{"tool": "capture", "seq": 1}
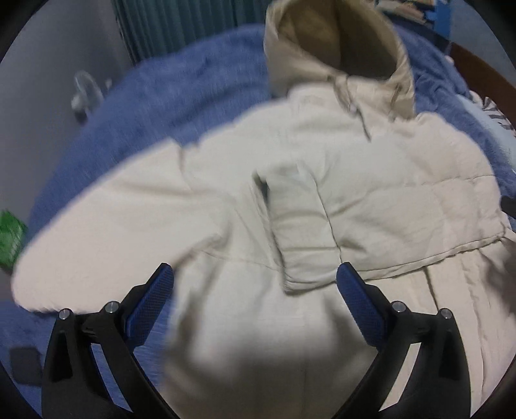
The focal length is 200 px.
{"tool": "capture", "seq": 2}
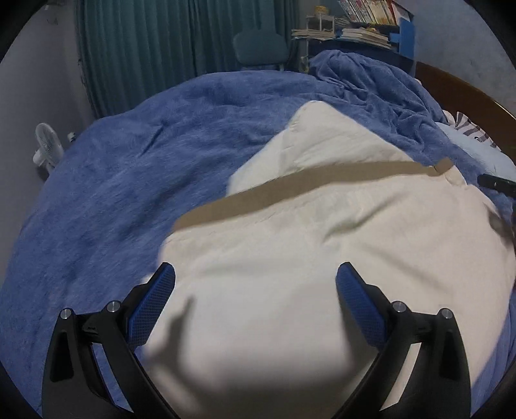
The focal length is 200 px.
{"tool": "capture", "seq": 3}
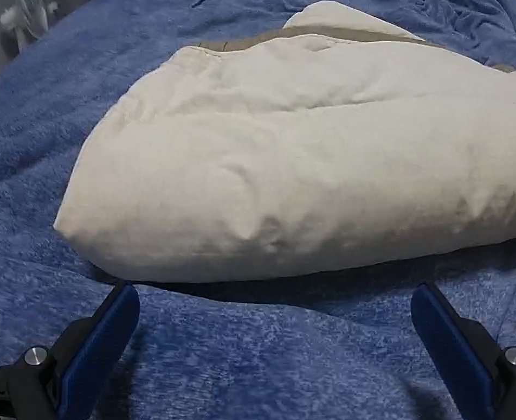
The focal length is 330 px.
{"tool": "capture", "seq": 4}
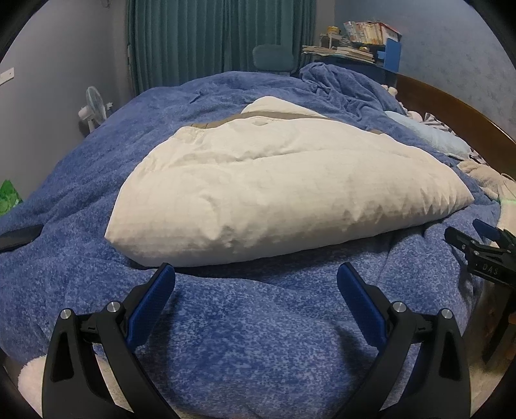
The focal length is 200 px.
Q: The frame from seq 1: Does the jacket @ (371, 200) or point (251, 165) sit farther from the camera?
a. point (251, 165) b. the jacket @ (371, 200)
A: a. point (251, 165)
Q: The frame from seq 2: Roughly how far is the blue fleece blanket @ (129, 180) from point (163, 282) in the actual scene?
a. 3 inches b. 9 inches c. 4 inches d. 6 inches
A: b. 9 inches
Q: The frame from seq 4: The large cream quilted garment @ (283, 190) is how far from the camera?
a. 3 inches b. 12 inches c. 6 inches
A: c. 6 inches
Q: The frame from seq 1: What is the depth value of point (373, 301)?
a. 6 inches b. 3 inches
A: b. 3 inches
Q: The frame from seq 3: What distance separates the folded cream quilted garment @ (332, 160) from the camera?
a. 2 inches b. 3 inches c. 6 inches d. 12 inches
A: c. 6 inches
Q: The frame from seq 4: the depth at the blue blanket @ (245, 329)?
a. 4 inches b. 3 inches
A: a. 4 inches
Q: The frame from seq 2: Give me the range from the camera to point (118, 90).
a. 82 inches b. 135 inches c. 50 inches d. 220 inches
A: c. 50 inches
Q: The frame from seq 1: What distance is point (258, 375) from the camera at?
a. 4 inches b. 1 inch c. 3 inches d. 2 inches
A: a. 4 inches
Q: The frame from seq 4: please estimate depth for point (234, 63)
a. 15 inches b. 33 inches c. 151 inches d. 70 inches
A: d. 70 inches
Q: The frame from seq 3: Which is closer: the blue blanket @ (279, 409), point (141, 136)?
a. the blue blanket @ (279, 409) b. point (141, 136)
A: a. the blue blanket @ (279, 409)
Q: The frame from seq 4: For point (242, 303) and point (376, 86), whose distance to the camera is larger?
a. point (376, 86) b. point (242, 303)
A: a. point (376, 86)
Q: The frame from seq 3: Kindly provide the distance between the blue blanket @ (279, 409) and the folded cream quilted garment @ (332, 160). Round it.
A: 4 inches.
